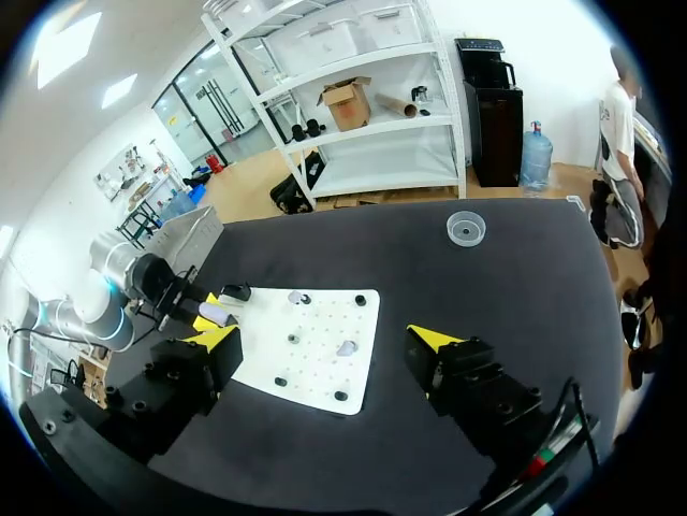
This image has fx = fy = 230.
How much distance lies between the surface at (192, 110) and the surface at (165, 287), point to point?
[1] 234.1 centimetres
[2] 427.9 centimetres
[3] 782.0 centimetres
[4] 1429.3 centimetres
[2]
How much is the distance from the surface at (261, 267) to the surface at (441, 88)?
[1] 86.1 centimetres
[2] 161.3 centimetres
[3] 46.0 centimetres
[2]
Which one is more in the foreground, the surface at (441, 88) or the surface at (192, 110)?
[1] the surface at (192, 110)
[2] the surface at (441, 88)
[2]
